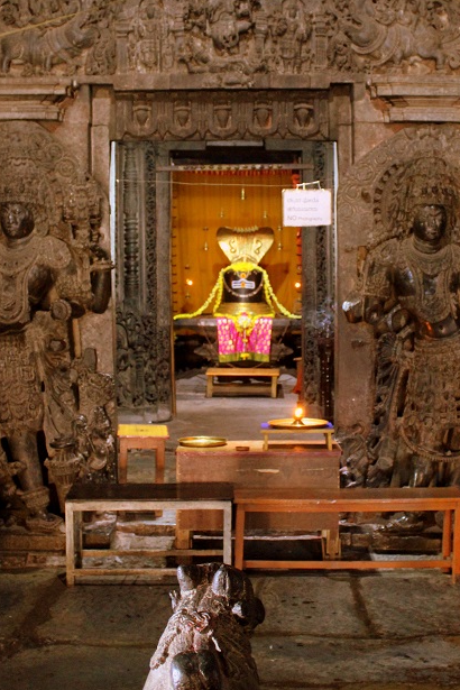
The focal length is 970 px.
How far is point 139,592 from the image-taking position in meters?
5.54

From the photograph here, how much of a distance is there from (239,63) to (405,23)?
1.15 m

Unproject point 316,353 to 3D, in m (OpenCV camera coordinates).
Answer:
(0.88, 0.09, 9.75)

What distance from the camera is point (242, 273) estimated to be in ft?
45.6

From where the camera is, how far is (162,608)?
5.30 meters

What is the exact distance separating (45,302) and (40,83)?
4.75 ft

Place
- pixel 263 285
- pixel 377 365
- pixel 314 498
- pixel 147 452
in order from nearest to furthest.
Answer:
pixel 314 498 → pixel 377 365 → pixel 147 452 → pixel 263 285

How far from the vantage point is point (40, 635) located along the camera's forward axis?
496 cm

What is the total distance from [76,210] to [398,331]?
226 centimetres

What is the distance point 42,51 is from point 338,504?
11.6 ft

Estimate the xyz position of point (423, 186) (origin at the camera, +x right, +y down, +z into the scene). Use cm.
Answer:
(127, -104, 628)

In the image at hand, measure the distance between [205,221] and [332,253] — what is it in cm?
550

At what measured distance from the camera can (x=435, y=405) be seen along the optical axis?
20.8 feet

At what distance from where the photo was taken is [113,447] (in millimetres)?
6518

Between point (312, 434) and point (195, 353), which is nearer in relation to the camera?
point (312, 434)

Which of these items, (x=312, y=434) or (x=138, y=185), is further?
(x=138, y=185)

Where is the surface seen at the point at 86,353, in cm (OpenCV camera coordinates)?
(-97, 6, 657)

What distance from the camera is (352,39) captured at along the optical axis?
20.9 ft

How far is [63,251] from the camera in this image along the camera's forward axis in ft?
20.6

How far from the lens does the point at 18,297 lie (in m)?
6.22

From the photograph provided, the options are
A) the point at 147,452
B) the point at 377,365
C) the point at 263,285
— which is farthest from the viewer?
the point at 263,285

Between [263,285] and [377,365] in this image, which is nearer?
[377,365]

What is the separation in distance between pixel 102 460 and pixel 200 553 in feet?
3.63
